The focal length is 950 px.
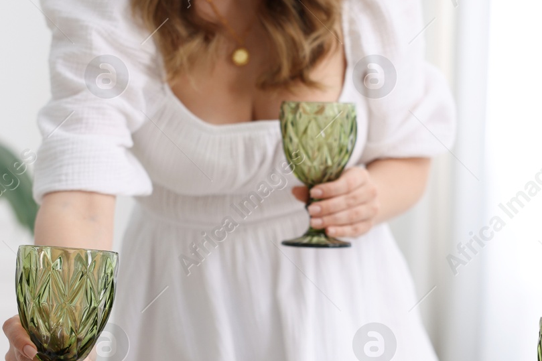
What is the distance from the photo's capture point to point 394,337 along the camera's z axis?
5.51ft

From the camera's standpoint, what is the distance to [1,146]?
2751mm

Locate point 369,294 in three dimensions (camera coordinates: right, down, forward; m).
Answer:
(0.18, 0.20, 1.70)

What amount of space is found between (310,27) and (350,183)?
0.36m

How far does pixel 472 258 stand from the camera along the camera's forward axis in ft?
10.1

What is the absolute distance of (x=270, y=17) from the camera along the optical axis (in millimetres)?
1676

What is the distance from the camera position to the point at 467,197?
125 inches

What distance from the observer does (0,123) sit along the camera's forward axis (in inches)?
133

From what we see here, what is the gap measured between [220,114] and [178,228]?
0.23m

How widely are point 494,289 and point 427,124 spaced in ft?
4.47

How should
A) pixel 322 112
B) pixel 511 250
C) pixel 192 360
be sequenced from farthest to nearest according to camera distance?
1. pixel 511 250
2. pixel 192 360
3. pixel 322 112

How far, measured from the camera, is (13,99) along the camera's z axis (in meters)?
3.42

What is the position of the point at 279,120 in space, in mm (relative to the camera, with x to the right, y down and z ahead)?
(13, -100, 1579)

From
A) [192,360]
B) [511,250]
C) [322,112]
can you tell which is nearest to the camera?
[322,112]

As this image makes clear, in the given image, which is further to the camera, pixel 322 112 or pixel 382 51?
pixel 382 51

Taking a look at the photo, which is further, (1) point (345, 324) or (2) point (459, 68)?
(2) point (459, 68)

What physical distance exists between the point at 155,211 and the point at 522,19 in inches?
63.7

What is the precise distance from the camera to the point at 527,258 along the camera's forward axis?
2.84m

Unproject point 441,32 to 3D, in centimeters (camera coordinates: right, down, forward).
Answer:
(58, -51, 329)

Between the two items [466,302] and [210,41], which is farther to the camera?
[466,302]

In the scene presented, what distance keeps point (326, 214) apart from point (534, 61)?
168 centimetres

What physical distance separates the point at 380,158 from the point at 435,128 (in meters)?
0.12

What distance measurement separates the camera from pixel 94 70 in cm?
148
